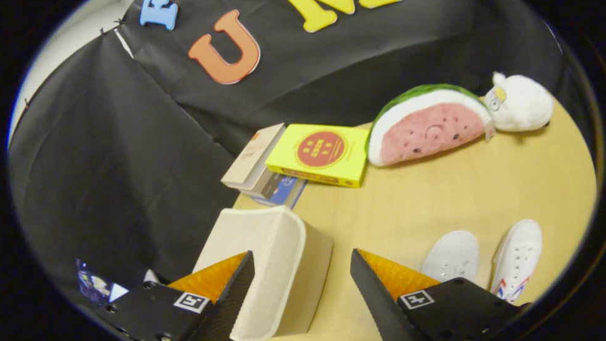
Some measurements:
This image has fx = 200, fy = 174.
Prompt: I'm wondering how far the spot at 253,170 is from the counter seen at 450,191. Tell me briefly.
Response: Close to 49.2 centimetres.

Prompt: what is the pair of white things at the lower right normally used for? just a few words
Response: wearing on your feet

Prompt: depth from camera for the counter seen at 450,191
Tell me briefly.
Response: 29.8 centimetres, roughly.

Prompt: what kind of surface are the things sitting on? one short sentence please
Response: they're on a light wood-coloured tabletop.

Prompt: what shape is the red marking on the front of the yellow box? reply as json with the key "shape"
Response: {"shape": "circle"}

